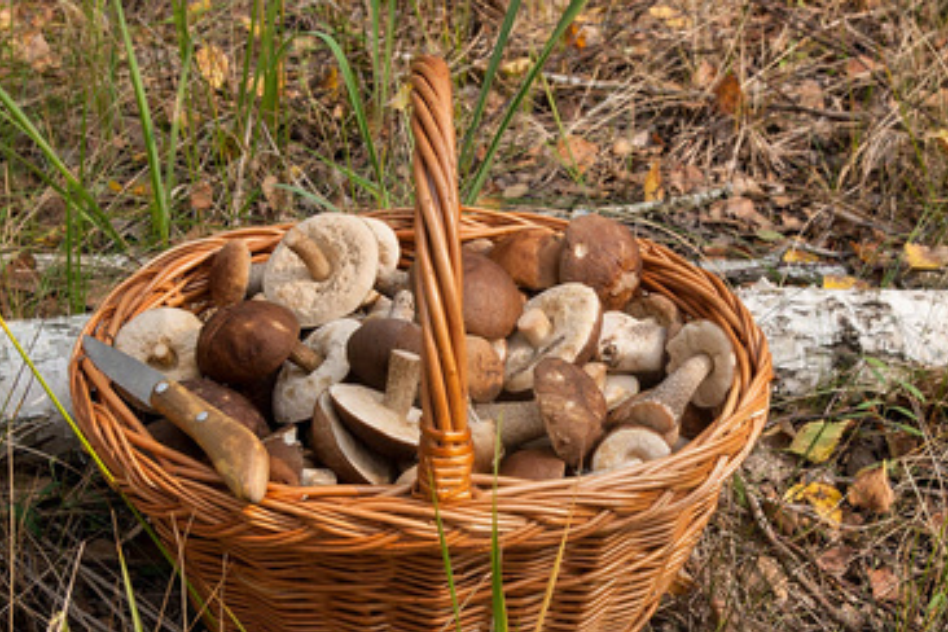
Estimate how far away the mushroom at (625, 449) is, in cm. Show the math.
Endpoints: (590, 468), (670, 446)
Actual size ≈ 15.4 cm
Size in pixels = √((670 - 590)² + (468 - 446)²) = 83 px
Focal length ≈ 990 px
Depth = focal length × actual size / size in pixels = 990 × 15.4 / 83 = 183.7 cm
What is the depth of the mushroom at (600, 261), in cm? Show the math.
Endpoints: (605, 216), (605, 308)
Actual size ≈ 20.3 cm
Size in pixels = 308 - 216 = 92 px
Depth = focal length × actual size / size in pixels = 990 × 20.3 / 92 = 218.4 cm
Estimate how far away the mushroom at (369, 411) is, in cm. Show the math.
Endpoints: (397, 349), (398, 460)
Actual size ≈ 20.1 cm
Size in pixels = √((398 - 397)² + (460 - 349)²) = 111 px
Depth = focal length × actual size / size in pixels = 990 × 20.1 / 111 = 179.3 cm
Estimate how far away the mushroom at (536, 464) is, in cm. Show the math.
Endpoints: (500, 465), (565, 465)
Actual size ≈ 11.9 cm
Size in pixels = 565 - 500 = 65 px
Depth = focal length × actual size / size in pixels = 990 × 11.9 / 65 = 181.2 cm
